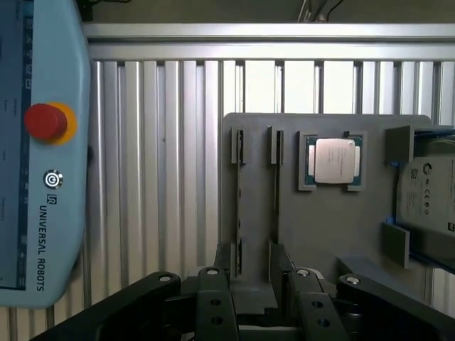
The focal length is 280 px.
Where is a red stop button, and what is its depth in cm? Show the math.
Position in the image: (46, 122)
Endpoints: (45, 104), (45, 139)
Size in pixels = 139 - 104 = 35 px
True size ≈ 2.9 cm
Distance = focal length * true size / size in pixels = 280 * 2.9 / 35 = 23.2 cm
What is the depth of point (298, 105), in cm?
28.2
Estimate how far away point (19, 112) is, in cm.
24.7
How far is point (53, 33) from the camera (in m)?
0.24
